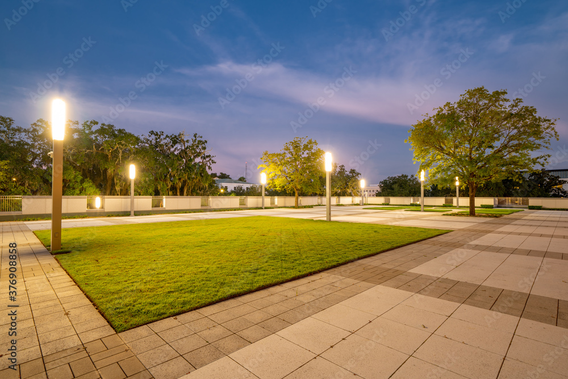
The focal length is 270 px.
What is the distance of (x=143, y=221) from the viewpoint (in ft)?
54.0

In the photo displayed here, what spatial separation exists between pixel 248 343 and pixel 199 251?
5.16 m

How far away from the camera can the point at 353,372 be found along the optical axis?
8.36 ft

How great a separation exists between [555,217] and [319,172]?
22.1 meters

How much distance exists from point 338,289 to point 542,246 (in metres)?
8.53

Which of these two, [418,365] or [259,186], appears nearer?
[418,365]

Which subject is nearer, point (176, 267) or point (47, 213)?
point (176, 267)

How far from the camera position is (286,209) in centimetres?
3138

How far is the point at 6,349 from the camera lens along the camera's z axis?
2.96 meters

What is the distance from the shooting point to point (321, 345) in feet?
9.95

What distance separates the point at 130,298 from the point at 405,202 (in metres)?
50.0

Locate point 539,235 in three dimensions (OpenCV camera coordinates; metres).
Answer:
(10.73, 1.93, 11.52)

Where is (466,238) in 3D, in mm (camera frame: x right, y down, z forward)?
(6995, 1893, 10523)

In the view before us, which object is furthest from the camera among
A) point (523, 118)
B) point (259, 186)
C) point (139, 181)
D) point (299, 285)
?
point (259, 186)

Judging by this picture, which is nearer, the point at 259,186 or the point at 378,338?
the point at 378,338

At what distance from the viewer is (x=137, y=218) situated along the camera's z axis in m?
19.0

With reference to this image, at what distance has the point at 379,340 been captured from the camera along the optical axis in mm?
3127

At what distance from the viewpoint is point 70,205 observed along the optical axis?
20.1 meters

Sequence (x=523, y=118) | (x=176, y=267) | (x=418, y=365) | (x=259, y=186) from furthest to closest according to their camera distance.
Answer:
1. (x=259, y=186)
2. (x=523, y=118)
3. (x=176, y=267)
4. (x=418, y=365)

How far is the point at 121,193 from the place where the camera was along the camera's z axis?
103ft

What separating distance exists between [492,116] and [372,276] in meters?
19.3

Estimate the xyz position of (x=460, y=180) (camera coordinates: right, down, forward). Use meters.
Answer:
(13.33, -0.69, 20.77)

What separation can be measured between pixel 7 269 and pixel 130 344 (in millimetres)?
5415
